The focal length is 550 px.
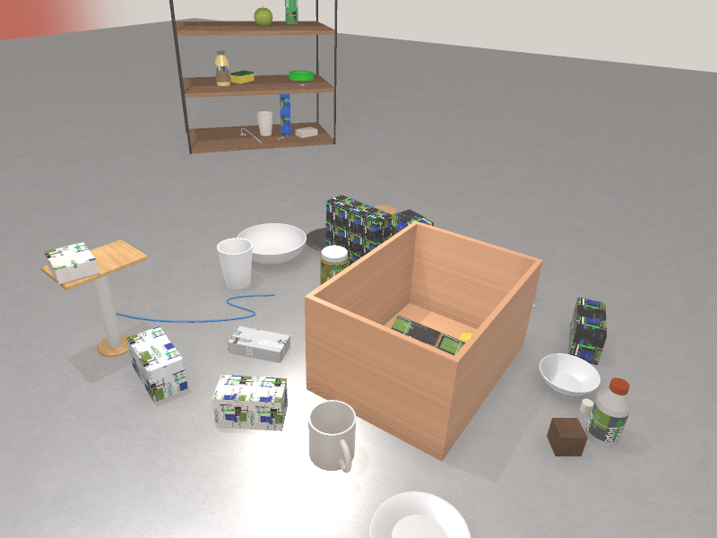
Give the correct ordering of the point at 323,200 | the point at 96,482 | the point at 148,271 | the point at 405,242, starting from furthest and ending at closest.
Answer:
1. the point at 323,200
2. the point at 148,271
3. the point at 405,242
4. the point at 96,482

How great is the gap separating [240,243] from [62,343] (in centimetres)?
46.3

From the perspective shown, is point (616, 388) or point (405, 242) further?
point (405, 242)

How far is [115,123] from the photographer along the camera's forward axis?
2618mm

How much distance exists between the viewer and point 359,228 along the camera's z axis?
1.307 m

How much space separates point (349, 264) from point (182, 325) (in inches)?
16.75

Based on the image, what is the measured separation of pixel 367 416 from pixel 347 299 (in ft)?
0.746

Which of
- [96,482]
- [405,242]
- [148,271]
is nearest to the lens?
[96,482]

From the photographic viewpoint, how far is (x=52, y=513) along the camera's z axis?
83.2cm

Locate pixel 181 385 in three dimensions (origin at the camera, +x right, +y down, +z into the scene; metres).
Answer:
(-0.343, 0.225, 1.059)

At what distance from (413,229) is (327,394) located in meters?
0.425

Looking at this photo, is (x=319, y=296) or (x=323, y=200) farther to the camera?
(x=323, y=200)

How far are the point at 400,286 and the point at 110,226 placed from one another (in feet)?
3.142

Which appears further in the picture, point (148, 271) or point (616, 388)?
point (148, 271)

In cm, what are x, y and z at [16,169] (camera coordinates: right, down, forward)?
(-128.9, -37.7, 206.1)

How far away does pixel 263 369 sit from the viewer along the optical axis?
3.706ft

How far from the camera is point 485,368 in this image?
0.991m

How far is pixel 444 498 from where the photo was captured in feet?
2.881

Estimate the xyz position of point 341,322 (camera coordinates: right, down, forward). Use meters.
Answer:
(-0.030, 0.092, 0.945)

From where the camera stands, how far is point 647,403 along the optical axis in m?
1.082

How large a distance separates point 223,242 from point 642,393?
1007 mm

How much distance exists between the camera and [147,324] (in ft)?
4.107

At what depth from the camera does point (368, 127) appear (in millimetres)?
2694
